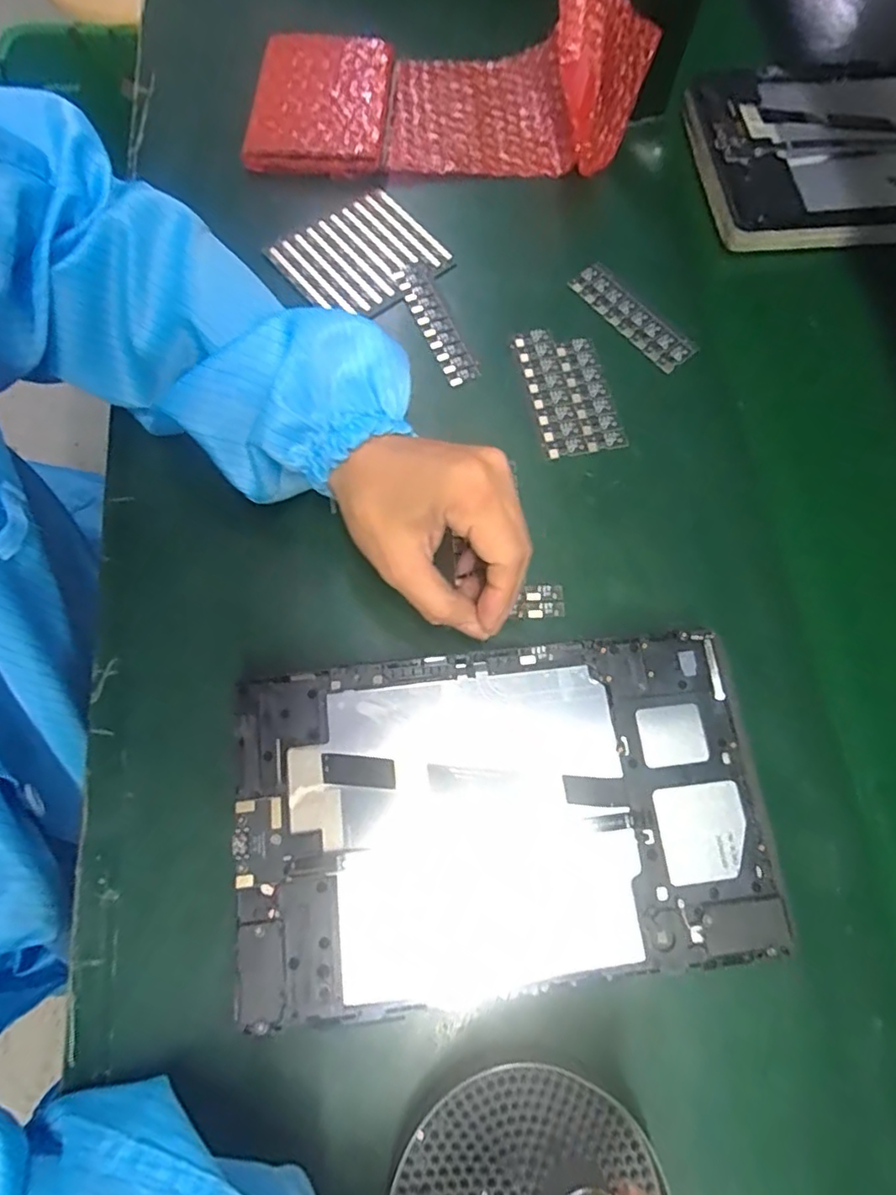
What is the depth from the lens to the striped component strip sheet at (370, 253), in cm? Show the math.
Edge pixels: (302, 296), (418, 221)
Physical span across the view ≈ 9.3 cm
Span in the image = √((418 - 302)² + (296 - 221)²) = 138 px
Focal length ≈ 590 px
Depth = focal length × physical span / span in the image = 590 × 9.3 / 138 = 39.8 cm
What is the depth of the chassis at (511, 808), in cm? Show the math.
Edge pixels: (234, 857), (763, 801)
Physical span across the view ≈ 24.8 cm
Span in the image = √((763 - 234)² + (857 - 801)²) = 532 px
Depth = focal length × physical span / span in the image = 590 × 24.8 / 532 = 27.5 cm
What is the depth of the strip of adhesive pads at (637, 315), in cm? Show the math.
Edge pixels: (578, 273), (683, 363)
Physical span across the view ≈ 9.2 cm
Span in the image = √((683 - 578)² + (363 - 273)²) = 138 px
Depth = focal length × physical span / span in the image = 590 × 9.2 / 138 = 39.3 cm
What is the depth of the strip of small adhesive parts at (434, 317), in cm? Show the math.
Edge pixels: (408, 266), (465, 384)
Physical span across the view ≈ 8.6 cm
Span in the image = √((465 - 408)² + (384 - 266)²) = 131 px
Depth = focal length × physical span / span in the image = 590 × 8.6 / 131 = 38.7 cm
